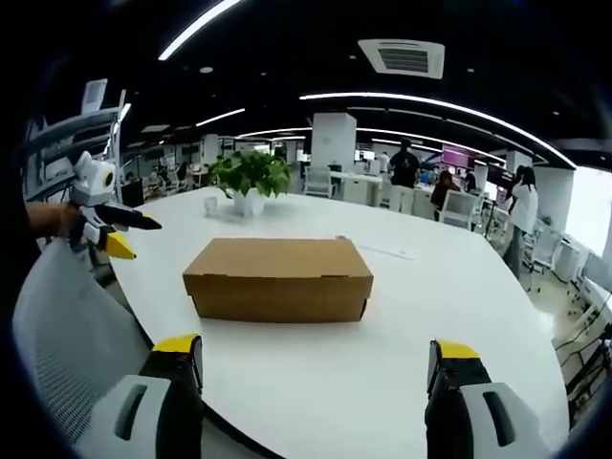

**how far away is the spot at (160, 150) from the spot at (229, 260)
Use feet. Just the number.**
22.7

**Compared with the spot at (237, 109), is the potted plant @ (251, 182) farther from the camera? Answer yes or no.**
No.

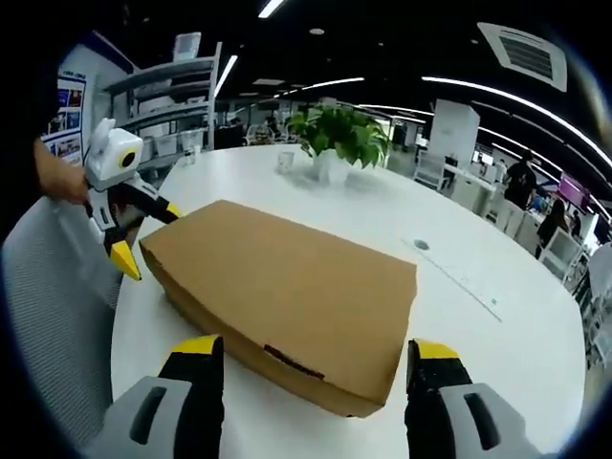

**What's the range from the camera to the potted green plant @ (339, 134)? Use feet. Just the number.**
1.9

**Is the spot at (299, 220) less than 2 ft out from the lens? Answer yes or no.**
Yes.

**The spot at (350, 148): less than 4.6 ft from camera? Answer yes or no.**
Yes.

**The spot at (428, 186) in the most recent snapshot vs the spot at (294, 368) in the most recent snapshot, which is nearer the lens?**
spot at (294, 368) in the most recent snapshot

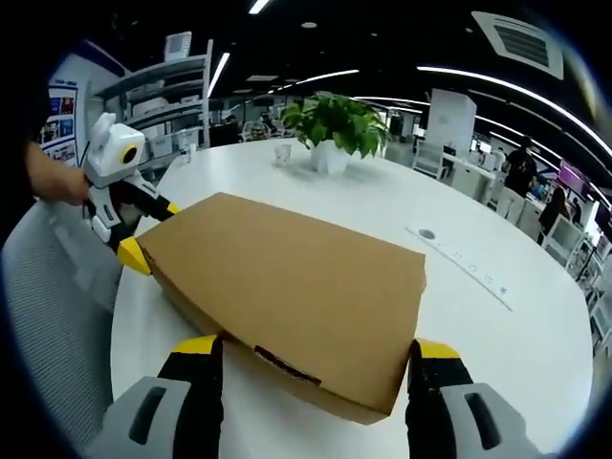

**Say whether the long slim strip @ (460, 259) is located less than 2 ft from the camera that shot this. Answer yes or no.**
Yes.

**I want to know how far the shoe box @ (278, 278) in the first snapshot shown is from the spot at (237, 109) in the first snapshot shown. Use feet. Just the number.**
19.1

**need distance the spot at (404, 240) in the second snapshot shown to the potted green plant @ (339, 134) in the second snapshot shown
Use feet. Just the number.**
1.3

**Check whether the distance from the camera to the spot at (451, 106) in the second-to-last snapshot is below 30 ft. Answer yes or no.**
Yes.

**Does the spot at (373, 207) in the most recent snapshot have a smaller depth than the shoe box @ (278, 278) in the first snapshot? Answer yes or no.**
No.

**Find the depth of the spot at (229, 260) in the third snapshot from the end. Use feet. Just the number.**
1.0

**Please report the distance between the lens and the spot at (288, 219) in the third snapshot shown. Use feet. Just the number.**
0.7

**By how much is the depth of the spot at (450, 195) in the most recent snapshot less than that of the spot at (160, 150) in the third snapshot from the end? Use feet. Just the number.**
12.2

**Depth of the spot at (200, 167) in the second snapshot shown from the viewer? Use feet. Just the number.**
2.8

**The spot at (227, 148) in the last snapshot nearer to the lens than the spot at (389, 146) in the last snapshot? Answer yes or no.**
Yes.

